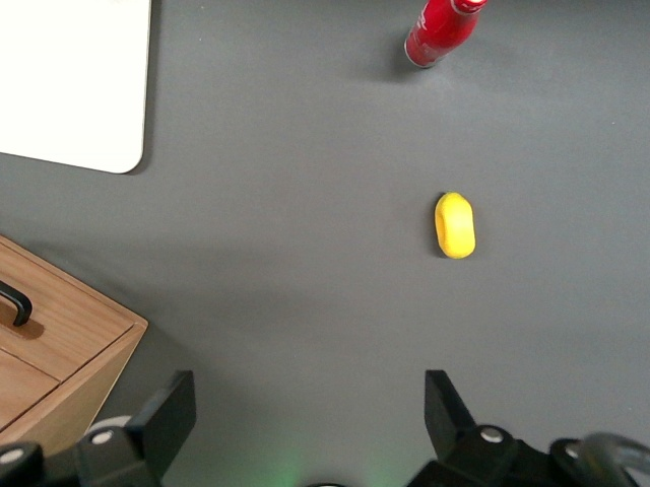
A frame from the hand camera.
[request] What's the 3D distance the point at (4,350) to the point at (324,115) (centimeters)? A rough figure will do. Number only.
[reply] 44
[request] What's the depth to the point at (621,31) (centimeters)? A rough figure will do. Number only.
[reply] 46
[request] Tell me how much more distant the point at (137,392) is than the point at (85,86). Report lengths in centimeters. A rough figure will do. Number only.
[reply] 12
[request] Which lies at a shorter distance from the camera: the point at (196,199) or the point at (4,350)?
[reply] point at (4,350)
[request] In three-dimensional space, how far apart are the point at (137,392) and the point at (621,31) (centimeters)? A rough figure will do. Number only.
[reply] 82
